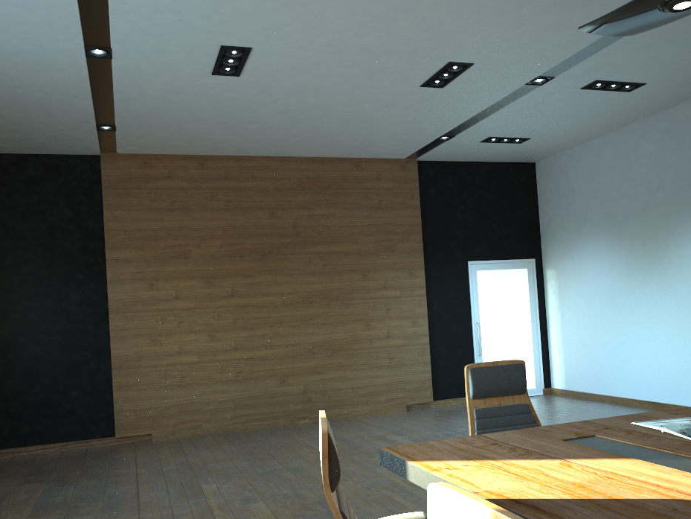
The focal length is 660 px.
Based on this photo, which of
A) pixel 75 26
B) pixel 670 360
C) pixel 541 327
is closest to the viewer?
pixel 75 26

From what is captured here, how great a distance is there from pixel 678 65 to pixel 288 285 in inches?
208

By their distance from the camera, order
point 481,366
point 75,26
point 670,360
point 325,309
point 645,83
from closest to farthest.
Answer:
point 481,366 → point 75,26 → point 645,83 → point 670,360 → point 325,309

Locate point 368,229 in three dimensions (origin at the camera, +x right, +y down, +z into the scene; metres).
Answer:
(0.33, -0.43, 9.56)

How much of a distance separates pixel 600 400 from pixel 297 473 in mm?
5165

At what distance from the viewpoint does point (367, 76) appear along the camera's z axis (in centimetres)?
640

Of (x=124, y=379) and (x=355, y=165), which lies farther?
(x=355, y=165)

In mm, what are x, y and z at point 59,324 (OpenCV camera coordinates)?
(-3572, 811, 8230)

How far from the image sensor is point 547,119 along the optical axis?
8.26 m

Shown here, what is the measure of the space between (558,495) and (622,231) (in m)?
7.40

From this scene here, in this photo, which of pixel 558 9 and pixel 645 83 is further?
pixel 645 83

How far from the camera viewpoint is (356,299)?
9395 mm

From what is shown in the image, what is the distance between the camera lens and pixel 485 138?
9005mm

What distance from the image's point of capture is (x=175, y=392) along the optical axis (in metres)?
8.48

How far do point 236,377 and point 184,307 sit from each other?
1156 millimetres

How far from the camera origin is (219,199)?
29.3ft

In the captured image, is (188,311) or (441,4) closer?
(441,4)

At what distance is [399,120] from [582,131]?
2742 millimetres

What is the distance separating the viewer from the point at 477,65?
631 cm

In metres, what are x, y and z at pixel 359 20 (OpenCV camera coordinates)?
(0.11, -1.84, 5.20)

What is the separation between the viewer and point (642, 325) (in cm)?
853

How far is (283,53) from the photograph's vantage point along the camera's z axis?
5.73 m

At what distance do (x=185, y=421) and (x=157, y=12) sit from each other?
5.35 metres
